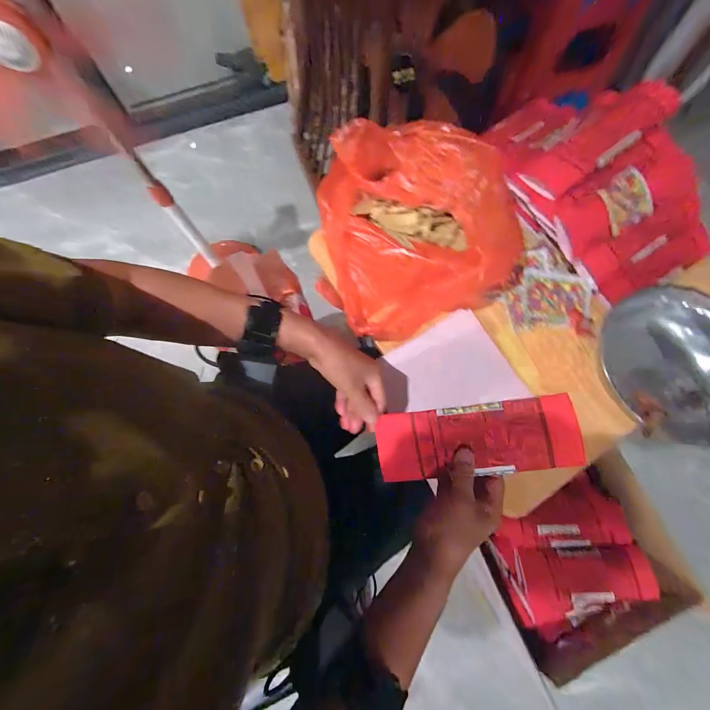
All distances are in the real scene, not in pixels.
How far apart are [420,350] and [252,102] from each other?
1.43 m

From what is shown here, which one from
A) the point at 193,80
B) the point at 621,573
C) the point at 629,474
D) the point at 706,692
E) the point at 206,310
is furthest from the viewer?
the point at 193,80

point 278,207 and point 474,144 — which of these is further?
point 278,207

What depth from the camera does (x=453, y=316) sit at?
1.652 ft

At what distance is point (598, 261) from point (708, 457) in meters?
0.93

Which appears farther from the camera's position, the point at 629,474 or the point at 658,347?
the point at 629,474

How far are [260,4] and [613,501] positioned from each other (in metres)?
1.64

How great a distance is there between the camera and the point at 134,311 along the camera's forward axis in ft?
1.09

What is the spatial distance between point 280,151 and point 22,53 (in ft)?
3.12

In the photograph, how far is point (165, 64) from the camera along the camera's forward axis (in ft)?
4.16

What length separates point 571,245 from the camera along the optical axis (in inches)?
19.46

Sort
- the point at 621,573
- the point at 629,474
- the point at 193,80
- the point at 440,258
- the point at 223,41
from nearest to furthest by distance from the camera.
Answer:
the point at 440,258
the point at 621,573
the point at 629,474
the point at 223,41
the point at 193,80

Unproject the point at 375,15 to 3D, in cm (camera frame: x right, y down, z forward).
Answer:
(5.7, -93.4, 87.4)

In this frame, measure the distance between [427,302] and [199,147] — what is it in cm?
128.5

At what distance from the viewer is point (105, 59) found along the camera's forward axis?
1241mm

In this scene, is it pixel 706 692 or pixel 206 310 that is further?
pixel 706 692

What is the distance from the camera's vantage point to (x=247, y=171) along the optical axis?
1.28 meters

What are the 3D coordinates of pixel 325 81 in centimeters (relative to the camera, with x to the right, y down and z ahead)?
(-10.2, -95.0, 110.4)

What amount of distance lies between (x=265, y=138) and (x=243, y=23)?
1.054 feet

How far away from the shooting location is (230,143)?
4.216 ft

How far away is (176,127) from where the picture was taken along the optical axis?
1.46 meters

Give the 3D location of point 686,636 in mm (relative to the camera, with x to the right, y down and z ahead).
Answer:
(1015, 860, 972)

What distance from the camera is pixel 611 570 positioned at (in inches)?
21.99
